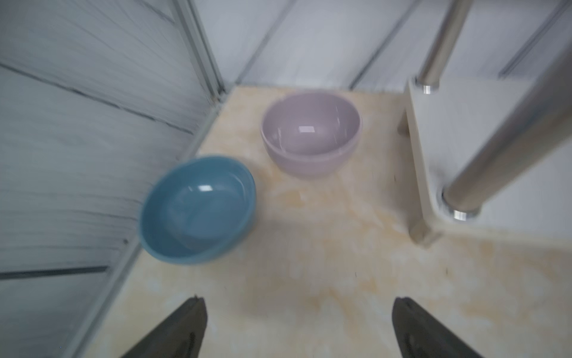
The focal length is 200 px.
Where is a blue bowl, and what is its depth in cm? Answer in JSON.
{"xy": [197, 211], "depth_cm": 23.0}
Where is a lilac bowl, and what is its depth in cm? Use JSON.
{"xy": [311, 132], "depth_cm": 26.5}
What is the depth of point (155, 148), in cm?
31.2
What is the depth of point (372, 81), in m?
0.363
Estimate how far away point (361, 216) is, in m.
0.221
